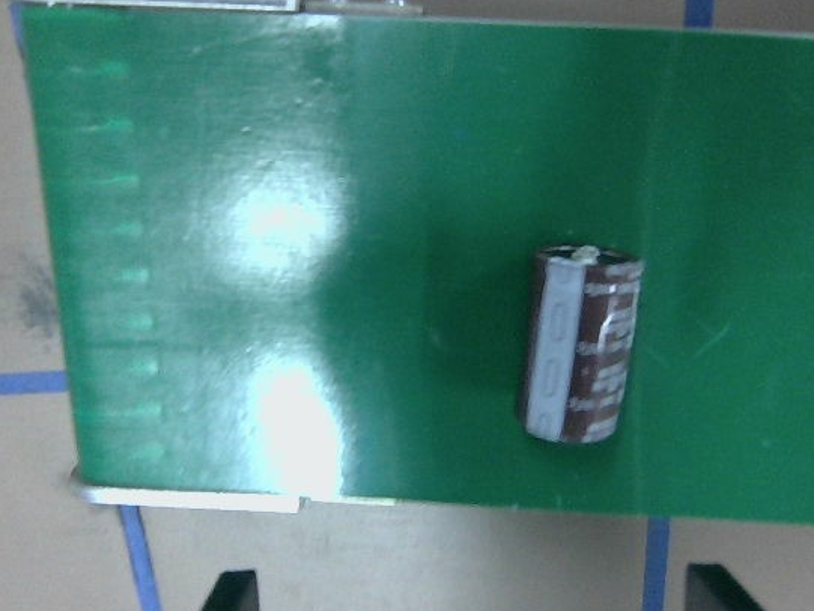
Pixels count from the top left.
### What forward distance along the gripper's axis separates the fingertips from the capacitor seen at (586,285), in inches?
1.7

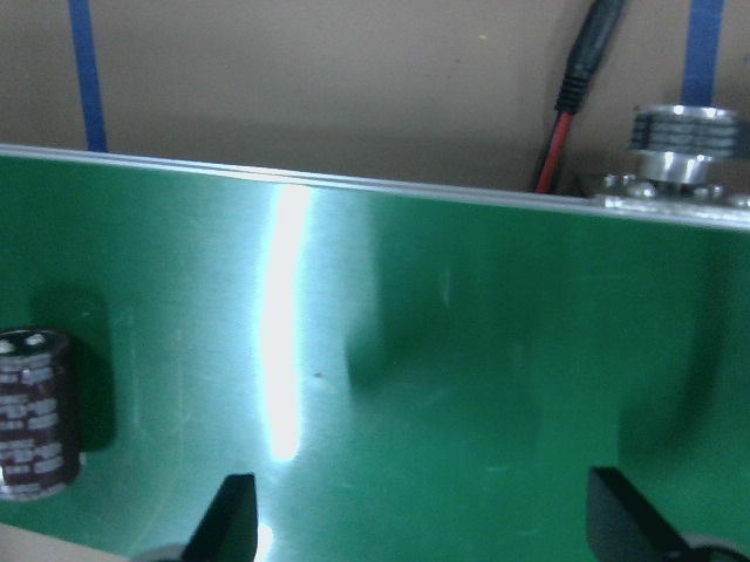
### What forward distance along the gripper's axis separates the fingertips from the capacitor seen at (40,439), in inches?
0.7

